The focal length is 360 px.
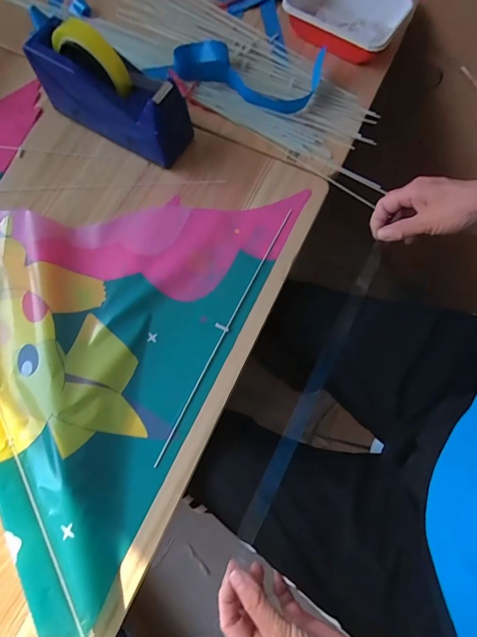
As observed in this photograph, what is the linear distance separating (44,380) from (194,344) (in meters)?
0.173

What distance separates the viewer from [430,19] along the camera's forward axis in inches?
21.27

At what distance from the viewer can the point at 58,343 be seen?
42.4cm

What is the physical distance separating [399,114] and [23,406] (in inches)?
29.60

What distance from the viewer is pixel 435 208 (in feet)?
1.145

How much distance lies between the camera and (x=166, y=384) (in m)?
0.431

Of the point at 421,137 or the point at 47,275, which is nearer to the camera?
the point at 47,275

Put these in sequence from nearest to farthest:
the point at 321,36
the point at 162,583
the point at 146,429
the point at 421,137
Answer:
the point at 146,429 < the point at 321,36 < the point at 421,137 < the point at 162,583

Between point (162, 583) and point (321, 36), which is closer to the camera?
point (321, 36)

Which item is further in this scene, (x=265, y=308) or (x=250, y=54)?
(x=250, y=54)

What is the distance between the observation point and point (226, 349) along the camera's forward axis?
44.6 centimetres

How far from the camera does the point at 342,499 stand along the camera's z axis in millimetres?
378

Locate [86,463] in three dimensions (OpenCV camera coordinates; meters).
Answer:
(-0.164, 0.156, 0.393)

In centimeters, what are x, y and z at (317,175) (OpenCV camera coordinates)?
(10.9, -19.7, 50.2)

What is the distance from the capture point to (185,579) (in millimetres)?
809

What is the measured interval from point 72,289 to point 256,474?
0.326m

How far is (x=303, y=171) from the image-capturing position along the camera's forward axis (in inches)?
20.00

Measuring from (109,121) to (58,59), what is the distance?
8.3 cm

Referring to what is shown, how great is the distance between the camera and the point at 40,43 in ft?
1.467

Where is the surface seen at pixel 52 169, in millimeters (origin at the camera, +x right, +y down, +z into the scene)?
(-261, -208, 510)

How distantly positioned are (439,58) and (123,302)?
0.611m

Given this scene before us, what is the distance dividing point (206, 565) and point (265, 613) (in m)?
0.634

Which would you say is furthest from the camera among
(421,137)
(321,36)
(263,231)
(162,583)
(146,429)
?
(162,583)
